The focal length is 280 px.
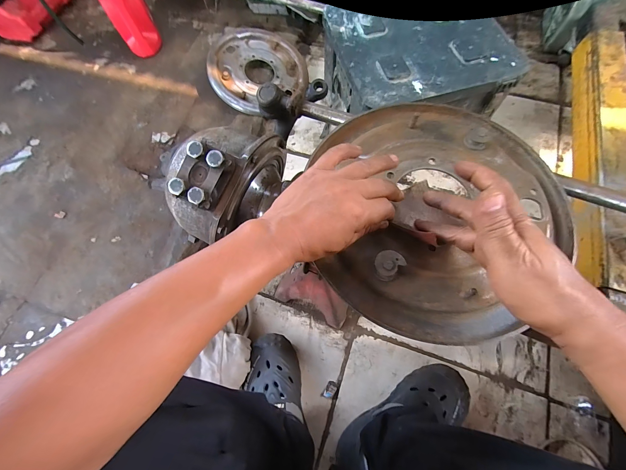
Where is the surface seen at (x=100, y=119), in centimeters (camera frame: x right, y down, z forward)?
(-62.6, -34.1, 81.7)

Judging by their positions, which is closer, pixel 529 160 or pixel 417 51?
pixel 529 160

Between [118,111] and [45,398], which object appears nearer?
[45,398]

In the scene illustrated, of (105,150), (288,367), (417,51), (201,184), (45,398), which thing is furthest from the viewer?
(105,150)

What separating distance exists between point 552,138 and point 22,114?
1497 millimetres

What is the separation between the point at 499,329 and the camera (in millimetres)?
280

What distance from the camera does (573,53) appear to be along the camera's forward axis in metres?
0.725

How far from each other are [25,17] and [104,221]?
676 mm

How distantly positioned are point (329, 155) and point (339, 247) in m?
0.088

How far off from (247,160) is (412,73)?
46.8 cm

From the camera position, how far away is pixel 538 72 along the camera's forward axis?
2.764 ft

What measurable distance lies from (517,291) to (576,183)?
0.263 m

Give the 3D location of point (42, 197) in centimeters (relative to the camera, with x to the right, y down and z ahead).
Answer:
(-70.3, -9.9, 72.0)

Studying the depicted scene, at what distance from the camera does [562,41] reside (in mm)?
780

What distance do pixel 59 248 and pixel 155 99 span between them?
1.617 feet

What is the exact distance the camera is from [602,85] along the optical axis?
614 mm

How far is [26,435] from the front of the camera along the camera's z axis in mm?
136

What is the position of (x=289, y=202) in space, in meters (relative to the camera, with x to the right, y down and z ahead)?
(-0.022, -0.029, 0.252)

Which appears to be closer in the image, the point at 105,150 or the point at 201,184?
the point at 201,184

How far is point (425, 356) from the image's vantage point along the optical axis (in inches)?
23.49

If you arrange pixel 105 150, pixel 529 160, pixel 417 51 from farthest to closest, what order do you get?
pixel 105 150, pixel 417 51, pixel 529 160

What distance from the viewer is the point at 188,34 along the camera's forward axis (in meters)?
0.911

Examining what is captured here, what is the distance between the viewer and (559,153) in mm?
751
